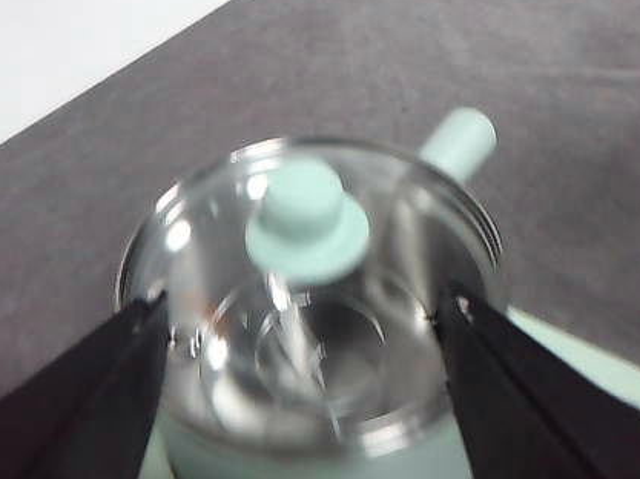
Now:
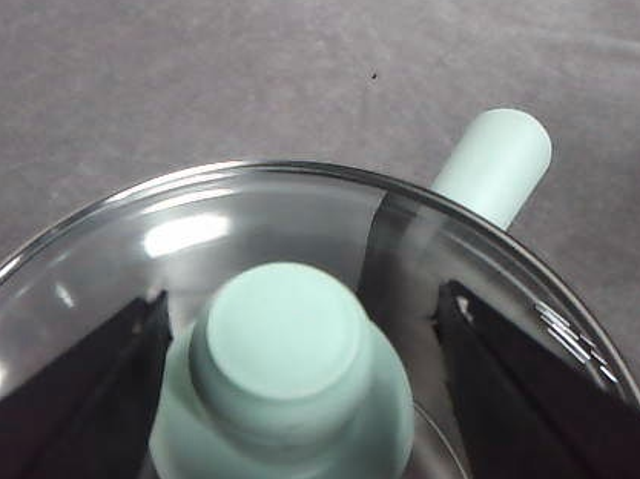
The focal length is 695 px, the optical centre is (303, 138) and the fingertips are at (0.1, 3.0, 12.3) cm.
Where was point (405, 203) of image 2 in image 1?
[388, 159]
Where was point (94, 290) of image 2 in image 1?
[225, 206]
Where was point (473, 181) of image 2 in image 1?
[440, 152]
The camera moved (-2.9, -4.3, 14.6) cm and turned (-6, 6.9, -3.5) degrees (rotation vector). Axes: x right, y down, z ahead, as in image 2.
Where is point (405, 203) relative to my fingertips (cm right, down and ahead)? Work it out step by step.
In image 1: (388, 159)
Lens distortion: small
Corrected for the turn = (388, 159) rotated by (6, -6.9, 3.5) degrees = (305, 89)
Disparity in y = 89 - 203 = -114 px
Pixels from centre = 89 - 138 = -49 px
Depth = (focal length · move down - pixels from centre · move ahead) / disparity = (695 · (-4.3) - (-49) · 14.6) / (-114) = (-2988.5 - (-715.4)) / (-114) = -2273.1 / (-114) = 19.9 cm
Right of the camera = (x - centre x) · depth / focal length = (405 - 303) · 19.9 / 695 = 2.9 cm
Down from the camera = (y - centre y) · depth / focal length = (203 - 138) · 19.9 / 695 = 1.9 cm
From the fingertips = (right, down, depth) - fingertips = (2.9, 1.9, 19.9) - (0.1, 3.0, 12.3) = (2.8, -1.1, 7.6) cm
Between the fingers? no
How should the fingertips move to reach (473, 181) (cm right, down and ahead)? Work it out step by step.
In image 1: (440, 152)
Lens distortion: small
Corrected for the turn = (440, 152) rotated by (6, -6.9, 3.5) degrees = (356, 85)
Disparity in x = 356 - 473 = -117 px
Pixels from centre = 356 - 303 = 53 px
Depth = (focal length · move right - pixels from centre · move ahead) / disparity = (695 · (-2.9) - 53 · 14.6) / (-117) = (-2015.5 - 773.8) / (-117) = -2789.3 / (-117) = 23.8 cm
Right of the camera = (x - centre x) · depth / focal length = (473 - 303) · 23.8 / 695 = 5.8 cm
Down from the camera = (y - centre y) · depth / focal length = (181 - 138) · 23.8 / 695 = 1.5 cm
From the fingertips = (right, down, depth) - fingertips = (5.8, 1.5, 23.8) - (0.1, 3.0, 12.3) = (5.7, -1.5, 11.5) cm
Between the fingers? no
